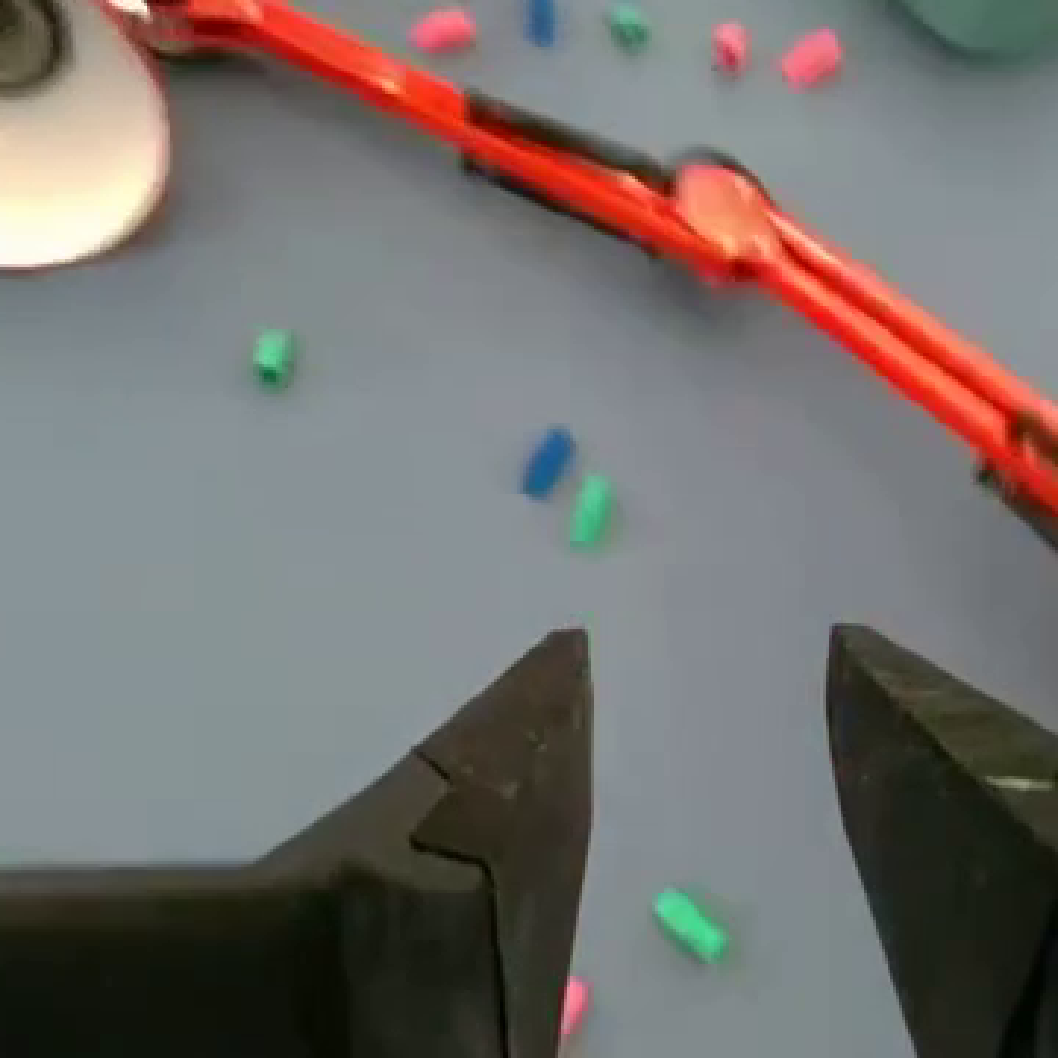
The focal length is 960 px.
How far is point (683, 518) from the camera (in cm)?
33.6
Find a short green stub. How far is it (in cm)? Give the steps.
Position in the image: (686, 921)
Edge pixels: (659, 894), (722, 957)
Size in pixels = sqrt((722 - 659)**2 + (957 - 894)**2) = 89 px
Real size ~ 2.5 cm
Depth = focal length * real size / size in pixels = 960 * 2.5 / 89 = 27.0 cm
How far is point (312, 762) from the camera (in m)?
0.29
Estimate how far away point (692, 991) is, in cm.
28.0
